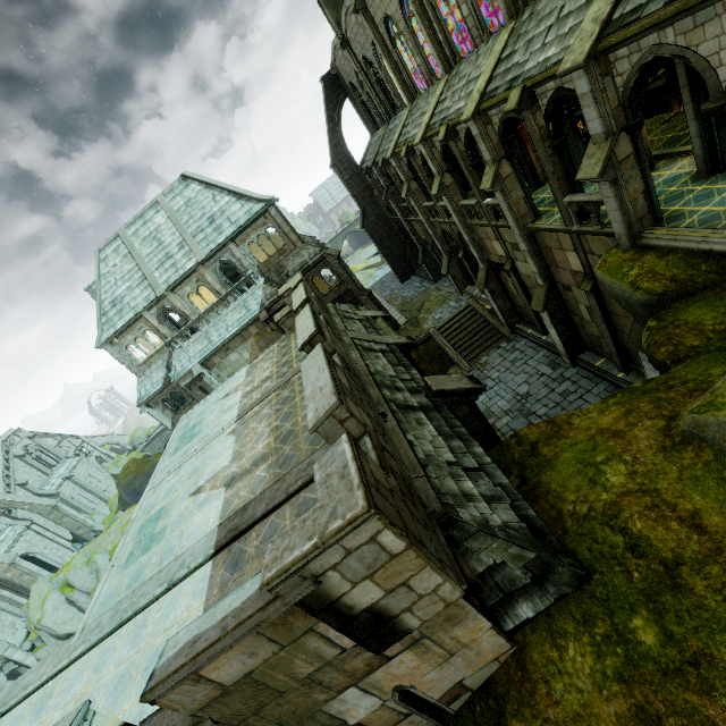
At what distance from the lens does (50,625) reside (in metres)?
32.0

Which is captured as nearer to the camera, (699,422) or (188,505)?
(699,422)

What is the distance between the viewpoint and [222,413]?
14500 mm

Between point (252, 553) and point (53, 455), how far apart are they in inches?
2254

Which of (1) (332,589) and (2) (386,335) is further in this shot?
(2) (386,335)

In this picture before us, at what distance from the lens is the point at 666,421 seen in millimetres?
5609

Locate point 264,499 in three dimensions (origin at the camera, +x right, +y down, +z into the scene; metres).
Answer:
(-2.19, 3.05, 8.09)

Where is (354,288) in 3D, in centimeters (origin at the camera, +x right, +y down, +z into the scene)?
(-73, -639, 3120)

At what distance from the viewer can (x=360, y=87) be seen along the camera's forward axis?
31.1 metres

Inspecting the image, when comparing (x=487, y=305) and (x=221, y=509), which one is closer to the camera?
(x=221, y=509)

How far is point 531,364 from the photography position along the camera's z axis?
22.9 metres

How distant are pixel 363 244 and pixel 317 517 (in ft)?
228

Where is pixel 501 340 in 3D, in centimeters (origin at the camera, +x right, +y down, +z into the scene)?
(1009, -161, 2636)

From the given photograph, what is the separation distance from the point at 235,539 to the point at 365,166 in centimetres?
3409

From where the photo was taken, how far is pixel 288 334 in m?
17.0

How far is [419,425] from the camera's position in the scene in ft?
26.2

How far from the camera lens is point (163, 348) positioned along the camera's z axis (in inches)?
1240

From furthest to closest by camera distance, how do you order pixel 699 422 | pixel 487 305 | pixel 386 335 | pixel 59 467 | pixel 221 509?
pixel 59 467 > pixel 487 305 > pixel 386 335 > pixel 221 509 > pixel 699 422

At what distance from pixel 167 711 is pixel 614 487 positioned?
22.8ft

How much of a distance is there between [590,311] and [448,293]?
630 inches

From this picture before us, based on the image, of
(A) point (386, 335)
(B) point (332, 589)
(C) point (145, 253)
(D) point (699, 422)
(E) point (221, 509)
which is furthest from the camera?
(C) point (145, 253)

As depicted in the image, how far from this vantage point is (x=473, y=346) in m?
27.2

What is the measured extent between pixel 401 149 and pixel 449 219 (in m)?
5.64
